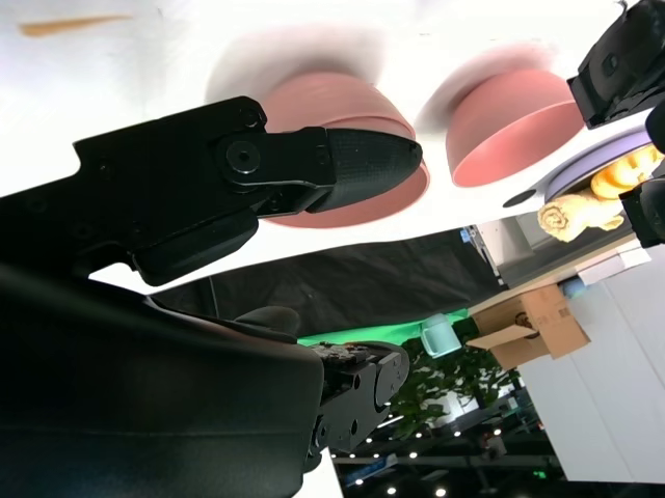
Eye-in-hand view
From the camera's viewpoint, the closer of the surface at (547, 280) and the surface at (495, 409) is the surface at (547, 280).
Out of the surface at (555, 371) and the surface at (50, 127), the one further from the camera is the surface at (555, 371).
Relative to the camera, the surface at (516, 281) sits at a depth of 6.0 ft.
The camera sees the surface at (528, 468) at a depth of 12.3 ft.
The estimated depth of the surface at (493, 115) from the camera is 1.0 ft.
